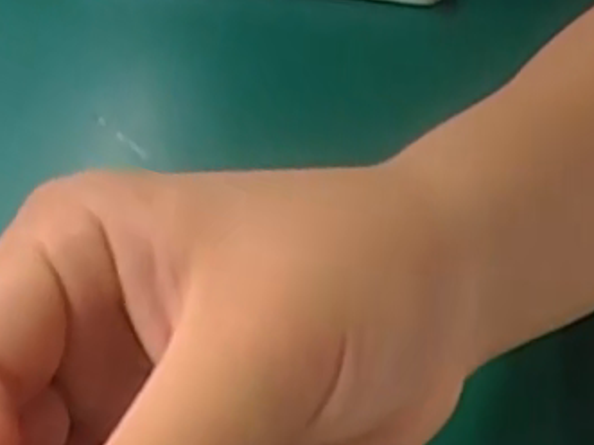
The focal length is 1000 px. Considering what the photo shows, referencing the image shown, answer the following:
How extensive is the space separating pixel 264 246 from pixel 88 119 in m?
0.337

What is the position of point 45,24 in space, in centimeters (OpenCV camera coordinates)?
(-11.4, -9.0, 44.8)

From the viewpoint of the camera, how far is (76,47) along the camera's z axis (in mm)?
454

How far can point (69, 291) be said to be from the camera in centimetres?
16.5

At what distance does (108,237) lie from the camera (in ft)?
0.558

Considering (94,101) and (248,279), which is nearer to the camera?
(248,279)

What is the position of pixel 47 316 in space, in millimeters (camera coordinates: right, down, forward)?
(-40, 15, 160)

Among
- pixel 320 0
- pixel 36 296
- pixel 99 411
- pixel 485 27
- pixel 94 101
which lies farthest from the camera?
pixel 485 27

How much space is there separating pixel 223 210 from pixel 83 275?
27mm

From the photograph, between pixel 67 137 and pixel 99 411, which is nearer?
pixel 99 411

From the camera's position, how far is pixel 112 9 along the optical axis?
43.7cm

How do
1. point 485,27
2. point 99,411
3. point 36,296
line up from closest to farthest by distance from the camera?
point 36,296, point 99,411, point 485,27

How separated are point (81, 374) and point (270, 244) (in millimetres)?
40

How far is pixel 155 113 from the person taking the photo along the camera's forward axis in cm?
47.7

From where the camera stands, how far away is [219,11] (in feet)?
1.420

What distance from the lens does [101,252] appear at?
16.8 centimetres

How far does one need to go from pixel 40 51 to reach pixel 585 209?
0.966 feet

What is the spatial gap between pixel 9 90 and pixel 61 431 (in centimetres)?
33.4

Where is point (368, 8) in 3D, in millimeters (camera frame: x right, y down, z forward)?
(31, -92, 431)

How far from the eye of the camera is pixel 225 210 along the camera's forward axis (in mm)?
177

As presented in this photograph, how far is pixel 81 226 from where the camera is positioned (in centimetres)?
16.8

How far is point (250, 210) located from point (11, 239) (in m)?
0.041

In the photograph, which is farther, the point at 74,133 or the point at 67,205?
the point at 74,133
